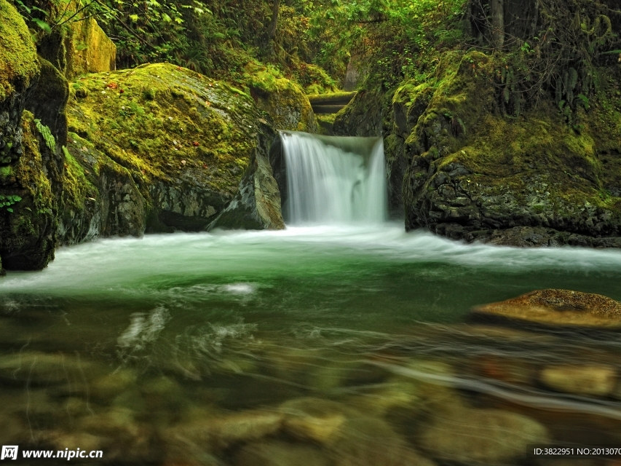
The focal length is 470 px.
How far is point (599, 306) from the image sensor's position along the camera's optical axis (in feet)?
12.7

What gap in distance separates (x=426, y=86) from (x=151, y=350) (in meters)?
8.98

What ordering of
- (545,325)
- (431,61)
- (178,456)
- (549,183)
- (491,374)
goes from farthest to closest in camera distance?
(431,61), (549,183), (545,325), (491,374), (178,456)

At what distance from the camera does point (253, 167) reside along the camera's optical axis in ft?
34.5

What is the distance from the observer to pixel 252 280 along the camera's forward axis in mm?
5463

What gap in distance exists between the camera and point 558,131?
8978 mm

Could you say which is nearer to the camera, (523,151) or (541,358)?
(541,358)

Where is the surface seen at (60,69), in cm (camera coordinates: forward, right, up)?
(602, -317, 207)

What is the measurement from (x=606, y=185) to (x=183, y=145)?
8.23 metres

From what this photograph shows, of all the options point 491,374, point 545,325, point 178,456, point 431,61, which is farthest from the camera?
point 431,61

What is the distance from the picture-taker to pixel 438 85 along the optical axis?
391 inches

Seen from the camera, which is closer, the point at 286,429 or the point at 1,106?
the point at 286,429

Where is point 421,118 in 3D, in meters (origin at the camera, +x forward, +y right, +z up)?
(9.57, 2.29, 2.36)

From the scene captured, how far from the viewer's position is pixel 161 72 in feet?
34.5

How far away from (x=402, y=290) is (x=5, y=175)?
13.3 feet

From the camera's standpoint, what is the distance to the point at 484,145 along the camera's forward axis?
8.99m

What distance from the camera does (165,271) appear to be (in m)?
5.79

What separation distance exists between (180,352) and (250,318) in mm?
897

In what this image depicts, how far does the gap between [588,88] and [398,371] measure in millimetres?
9048

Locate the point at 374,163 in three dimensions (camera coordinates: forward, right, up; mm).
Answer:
(12571, 1729, 1871)

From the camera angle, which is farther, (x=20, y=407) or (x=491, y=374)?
(x=491, y=374)

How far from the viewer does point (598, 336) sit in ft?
11.0

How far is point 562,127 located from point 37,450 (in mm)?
9767
